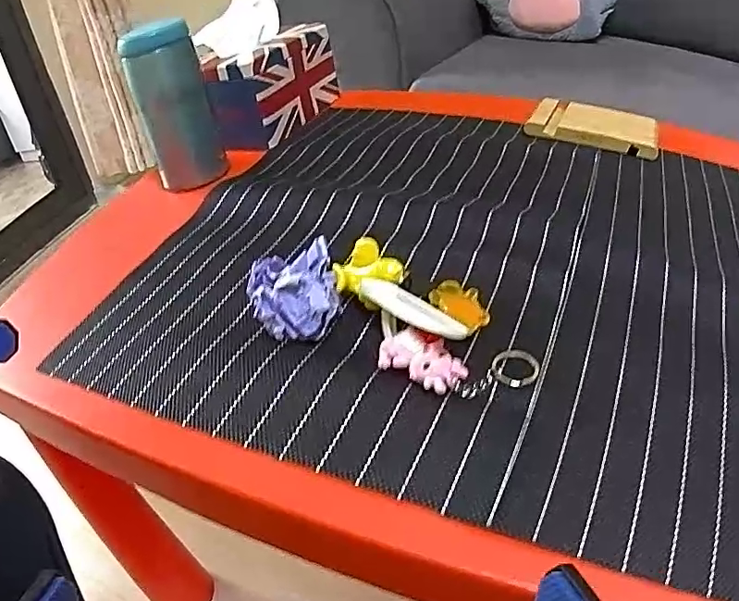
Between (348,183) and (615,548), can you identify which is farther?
(348,183)

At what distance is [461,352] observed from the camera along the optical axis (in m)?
0.30

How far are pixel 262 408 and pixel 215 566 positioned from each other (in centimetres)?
53.3

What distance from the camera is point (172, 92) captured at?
17.81 inches

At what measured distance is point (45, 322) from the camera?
373 mm

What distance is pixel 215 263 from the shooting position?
395 millimetres

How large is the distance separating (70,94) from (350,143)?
4.215 feet

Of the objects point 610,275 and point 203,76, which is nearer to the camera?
point 610,275

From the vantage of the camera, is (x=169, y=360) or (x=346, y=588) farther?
(x=346, y=588)

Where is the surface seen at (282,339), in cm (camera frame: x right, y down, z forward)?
(-4.9, 2.2, 31.9)

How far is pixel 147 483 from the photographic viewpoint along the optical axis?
281 millimetres

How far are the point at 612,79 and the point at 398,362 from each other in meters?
0.72

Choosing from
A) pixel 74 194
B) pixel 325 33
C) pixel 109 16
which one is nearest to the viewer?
pixel 325 33

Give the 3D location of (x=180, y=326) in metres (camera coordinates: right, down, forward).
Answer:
(-0.117, 0.014, 0.342)

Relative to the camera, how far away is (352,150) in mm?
515

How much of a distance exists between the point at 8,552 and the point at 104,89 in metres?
1.44

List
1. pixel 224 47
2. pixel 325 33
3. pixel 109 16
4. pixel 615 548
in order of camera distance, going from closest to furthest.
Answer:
pixel 615 548 → pixel 224 47 → pixel 325 33 → pixel 109 16

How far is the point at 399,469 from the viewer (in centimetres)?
24.1

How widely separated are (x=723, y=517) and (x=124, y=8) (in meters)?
1.62

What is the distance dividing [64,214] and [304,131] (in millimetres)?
1299

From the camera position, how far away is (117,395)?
299 mm

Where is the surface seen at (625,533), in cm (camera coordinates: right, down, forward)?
(10.8, 8.9, 20.3)

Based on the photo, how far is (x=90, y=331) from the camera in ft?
1.16
